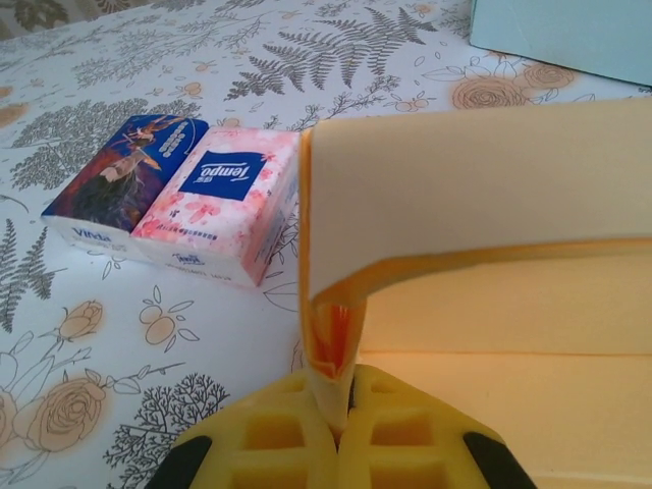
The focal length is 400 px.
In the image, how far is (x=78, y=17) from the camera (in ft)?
1.323

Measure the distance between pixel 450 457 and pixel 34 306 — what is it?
0.197m

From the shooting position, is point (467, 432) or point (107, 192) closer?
point (467, 432)

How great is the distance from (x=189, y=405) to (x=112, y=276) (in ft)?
0.257

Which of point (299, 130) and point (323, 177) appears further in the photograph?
point (299, 130)

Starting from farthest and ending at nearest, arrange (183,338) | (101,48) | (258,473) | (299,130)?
1. (101,48)
2. (299,130)
3. (183,338)
4. (258,473)

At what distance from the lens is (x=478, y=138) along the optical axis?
0.200 feet

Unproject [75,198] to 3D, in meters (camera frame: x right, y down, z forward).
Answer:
(-0.115, -0.021, 0.178)

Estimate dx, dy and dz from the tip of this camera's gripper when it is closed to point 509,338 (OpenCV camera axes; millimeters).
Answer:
(55, -5, 31)

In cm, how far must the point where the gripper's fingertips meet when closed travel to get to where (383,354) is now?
4.4

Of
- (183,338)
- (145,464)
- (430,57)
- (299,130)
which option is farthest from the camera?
(430,57)

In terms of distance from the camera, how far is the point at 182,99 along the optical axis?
0.268 m

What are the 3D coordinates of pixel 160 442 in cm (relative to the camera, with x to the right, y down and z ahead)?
(-5.9, 6.9, 13.8)

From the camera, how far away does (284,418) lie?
0.070 m

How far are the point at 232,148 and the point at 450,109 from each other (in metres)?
0.126

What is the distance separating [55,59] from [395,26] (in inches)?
11.14

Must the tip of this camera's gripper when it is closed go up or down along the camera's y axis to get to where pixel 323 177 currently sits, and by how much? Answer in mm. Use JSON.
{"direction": "up", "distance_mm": 45}

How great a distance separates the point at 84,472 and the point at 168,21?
13.87 inches

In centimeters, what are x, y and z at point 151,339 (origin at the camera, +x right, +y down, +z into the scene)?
(-7.3, 3.9, 16.2)

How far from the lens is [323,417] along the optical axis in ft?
0.229

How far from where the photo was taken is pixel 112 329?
16.7cm

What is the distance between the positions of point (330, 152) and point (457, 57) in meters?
0.235

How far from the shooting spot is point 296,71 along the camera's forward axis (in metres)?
0.270

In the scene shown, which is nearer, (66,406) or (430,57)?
(66,406)

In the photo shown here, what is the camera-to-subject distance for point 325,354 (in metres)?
0.061

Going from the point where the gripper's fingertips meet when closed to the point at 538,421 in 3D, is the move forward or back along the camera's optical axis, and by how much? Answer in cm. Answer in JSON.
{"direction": "forward", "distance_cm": 2.7}

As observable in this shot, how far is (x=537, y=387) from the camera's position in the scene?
0.126 metres
